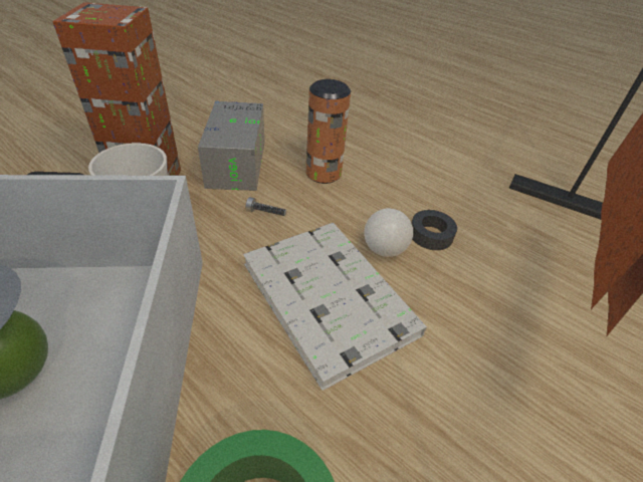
Q1. Is the box at (232, 146) in front of the book at (332, 303), as seen from the camera? True or false?
A1. False.

Q2. The can at (327, 130) and the ball at (388, 232): which one is nearer to the camera?
A2. The ball.

Q3. From the camera, how far is the point at (35, 241)? [cm]
A3. 42.6 centimetres.

Q4. Range to the point at (285, 214)? [cm]
A4. 53.6 centimetres.

Q5. Any idea how far the ball at (388, 232) is from the book at (332, 303)? [cm]
A5. 10.4 centimetres.

Q6. camera distance: the point at (0, 341) less than the point at (327, 4)? True or false?
A6. True.

Q7. Depth estimate for the point at (392, 264), please. [cm]
A7. 49.3 centimetres.

Q8. Depth-wise, which is further back, the point at (27, 1) or the point at (25, 238)?
A8. The point at (27, 1).

